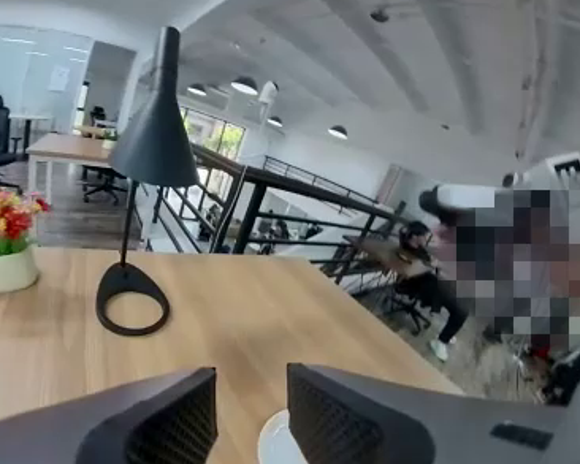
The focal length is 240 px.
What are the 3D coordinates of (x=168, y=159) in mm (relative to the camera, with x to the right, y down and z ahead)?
(-162, -103, 294)

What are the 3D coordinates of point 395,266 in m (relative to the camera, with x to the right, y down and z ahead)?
(0.768, 0.244, 1.690)

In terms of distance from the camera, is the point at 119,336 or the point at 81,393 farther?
the point at 119,336

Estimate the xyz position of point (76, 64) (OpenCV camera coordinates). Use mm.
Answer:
(-3642, -3146, 2778)

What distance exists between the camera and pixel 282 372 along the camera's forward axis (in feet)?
1.361

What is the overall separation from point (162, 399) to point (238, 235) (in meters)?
1.330

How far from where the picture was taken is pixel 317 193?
1.599 metres

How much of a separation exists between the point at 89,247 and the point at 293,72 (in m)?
5.558

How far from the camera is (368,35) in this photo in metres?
3.135

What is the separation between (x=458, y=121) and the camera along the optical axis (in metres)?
4.356

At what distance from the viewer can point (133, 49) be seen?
131.39 inches

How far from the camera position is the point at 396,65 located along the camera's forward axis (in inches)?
142.90

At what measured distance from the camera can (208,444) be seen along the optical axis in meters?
0.085

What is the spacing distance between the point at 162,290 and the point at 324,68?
18.344 feet

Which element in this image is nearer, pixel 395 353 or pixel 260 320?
pixel 260 320

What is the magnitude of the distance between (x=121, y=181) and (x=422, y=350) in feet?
13.605

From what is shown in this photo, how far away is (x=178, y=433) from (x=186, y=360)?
345 mm

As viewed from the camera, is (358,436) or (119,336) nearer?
(358,436)

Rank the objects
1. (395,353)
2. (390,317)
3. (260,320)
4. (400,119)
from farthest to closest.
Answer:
(400,119) → (390,317) → (395,353) → (260,320)

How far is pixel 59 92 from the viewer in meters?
2.759

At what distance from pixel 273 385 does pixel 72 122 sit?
534.4 centimetres

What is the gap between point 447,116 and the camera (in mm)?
4434

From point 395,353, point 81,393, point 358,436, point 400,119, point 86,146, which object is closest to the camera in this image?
point 358,436
